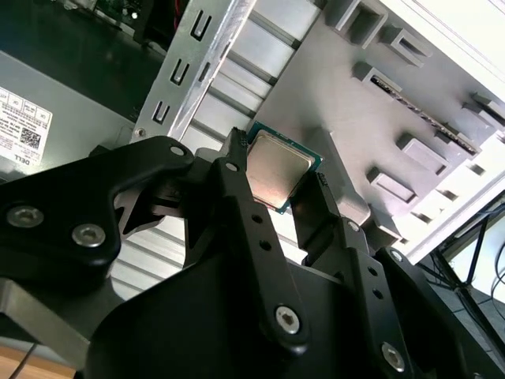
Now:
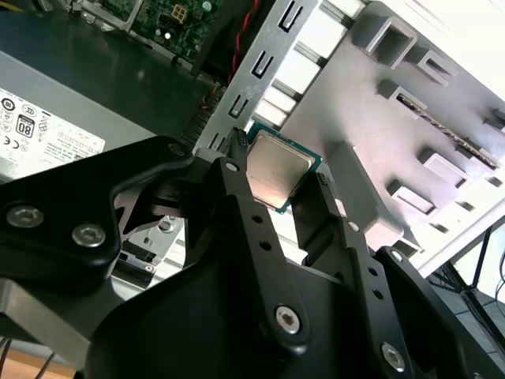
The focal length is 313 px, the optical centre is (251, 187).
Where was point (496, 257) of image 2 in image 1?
[491, 255]
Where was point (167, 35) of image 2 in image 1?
[134, 16]
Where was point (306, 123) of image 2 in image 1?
[281, 108]
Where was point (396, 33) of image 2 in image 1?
[367, 11]
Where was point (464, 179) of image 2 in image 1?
[444, 166]
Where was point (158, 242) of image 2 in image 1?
hidden
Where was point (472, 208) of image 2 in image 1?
[454, 196]
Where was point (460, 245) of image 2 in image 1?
[443, 235]
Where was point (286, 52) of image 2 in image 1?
[224, 11]
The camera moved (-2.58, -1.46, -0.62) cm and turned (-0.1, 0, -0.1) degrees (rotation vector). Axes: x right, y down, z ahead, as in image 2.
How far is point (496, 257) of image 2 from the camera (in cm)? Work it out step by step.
In image 1: (491, 255)
Lens distortion: small
Without the rotation = (491, 255) rotated by (0.1, 0, 0.1) degrees = (491, 255)
Disparity in x = 491 − 496 = -5 px, too small to triangulate
Estimated depth ≈ 131.6 cm
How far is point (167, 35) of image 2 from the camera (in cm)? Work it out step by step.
In image 1: (134, 16)
Lens distortion: small
Without the rotation = (134, 16) rotated by (0.1, 0, 0.1) degrees = (134, 15)
Disparity in x = 134 − 167 = -33 px
Pixels from centre = 134 − 251 = -117 px
Depth = (focal length × move right − pixels from centre × move ahead) / disparity = (313 × (-2.58) − (-117) × (-0.62)) / (-33) = (-807.54 − 72.54) / (-33) = -880.08 / (-33) = 26.7 cm
